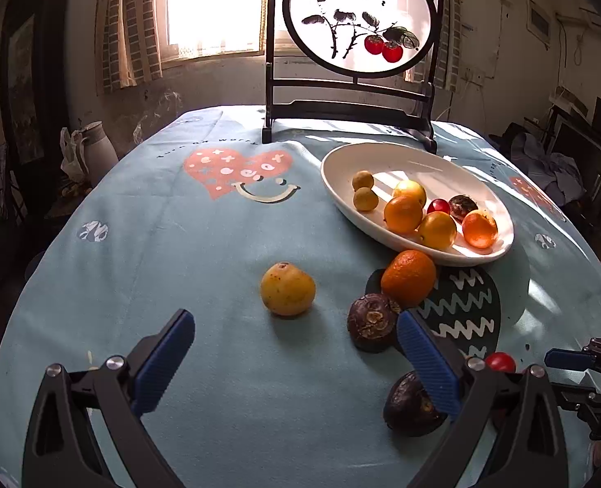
<question>Point [182, 255] is less than 10cm from camera, true?</question>
<answer>No</answer>
<question>What's the depth of point [203, 67] in this frame? In cm, please.</question>
<answer>84.2cm</answer>
<question>Which is nearer to us in this shot, point [495, 171] or point [488, 247]?</question>
<answer>Point [488, 247]</answer>
<question>depth from camera for point [224, 31]
In cm, please.</question>
<answer>75.2cm</answer>
<question>i need the depth for point [102, 95]
In cm, please.</question>
<answer>80.4cm</answer>
<question>Can you tell how far point [392, 355] is from the camera? In cm, please.</question>
<answer>16.2cm</answer>
